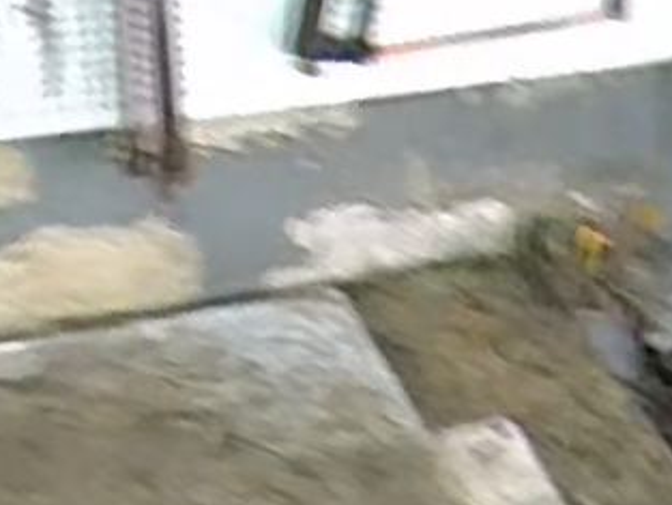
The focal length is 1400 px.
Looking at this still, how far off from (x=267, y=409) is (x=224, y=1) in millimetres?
433

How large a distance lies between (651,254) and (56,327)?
777mm

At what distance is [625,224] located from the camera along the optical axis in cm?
184.1

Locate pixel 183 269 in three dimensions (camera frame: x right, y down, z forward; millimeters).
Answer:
(-181, 21, 1701)

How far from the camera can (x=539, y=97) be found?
5.728 feet

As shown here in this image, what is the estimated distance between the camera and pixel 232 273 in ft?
5.65

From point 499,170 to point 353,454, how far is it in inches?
19.37

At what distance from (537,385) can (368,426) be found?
21.1cm

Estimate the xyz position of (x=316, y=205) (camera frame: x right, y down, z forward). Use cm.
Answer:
(-2.2, -5.7, 172.6)

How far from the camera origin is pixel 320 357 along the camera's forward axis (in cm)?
160.7

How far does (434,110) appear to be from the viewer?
1.71 m

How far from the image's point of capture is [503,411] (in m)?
1.52

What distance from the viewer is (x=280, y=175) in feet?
5.55

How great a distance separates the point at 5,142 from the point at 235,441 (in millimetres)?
398

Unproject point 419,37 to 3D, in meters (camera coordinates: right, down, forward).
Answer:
(0.094, -0.237, 1.556)

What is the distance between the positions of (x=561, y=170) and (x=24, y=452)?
30.21 inches

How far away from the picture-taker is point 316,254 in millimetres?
1751

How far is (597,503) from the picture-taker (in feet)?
4.54
